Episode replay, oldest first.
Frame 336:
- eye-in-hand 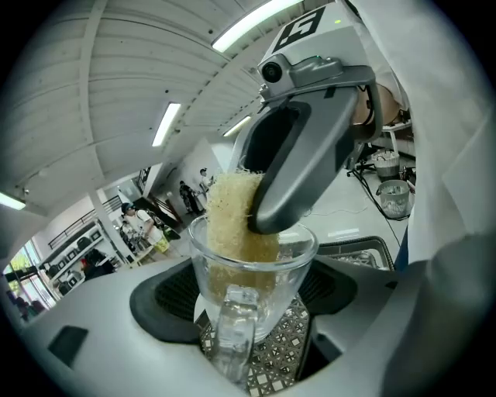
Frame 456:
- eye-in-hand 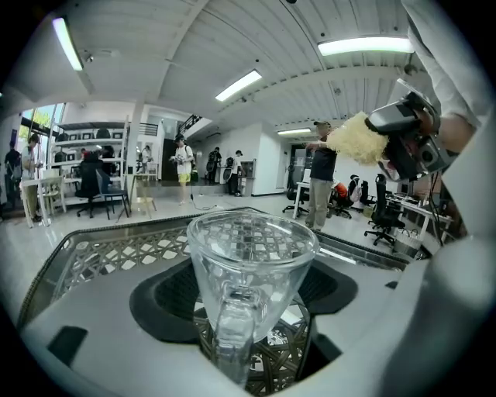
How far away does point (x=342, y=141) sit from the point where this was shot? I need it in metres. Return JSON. {"answer_m": 0.09}
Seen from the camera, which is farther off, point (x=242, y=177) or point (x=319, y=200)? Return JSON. {"answer": "point (x=242, y=177)"}
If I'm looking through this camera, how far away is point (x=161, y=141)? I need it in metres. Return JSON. {"answer_m": 3.96}
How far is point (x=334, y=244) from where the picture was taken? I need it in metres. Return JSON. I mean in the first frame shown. {"answer_m": 0.37}
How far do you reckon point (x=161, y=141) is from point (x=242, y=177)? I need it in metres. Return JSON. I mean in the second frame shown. {"answer_m": 3.75}
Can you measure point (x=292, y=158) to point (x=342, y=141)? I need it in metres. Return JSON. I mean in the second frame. {"answer_m": 6.10}
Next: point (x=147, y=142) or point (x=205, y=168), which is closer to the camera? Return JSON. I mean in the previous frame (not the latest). {"answer": "point (x=147, y=142)"}
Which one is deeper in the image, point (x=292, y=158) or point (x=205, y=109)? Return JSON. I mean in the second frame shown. {"answer": "point (x=292, y=158)"}
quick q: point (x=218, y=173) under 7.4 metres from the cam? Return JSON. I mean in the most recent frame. {"answer": true}
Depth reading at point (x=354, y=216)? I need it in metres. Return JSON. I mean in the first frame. {"answer_m": 1.17}
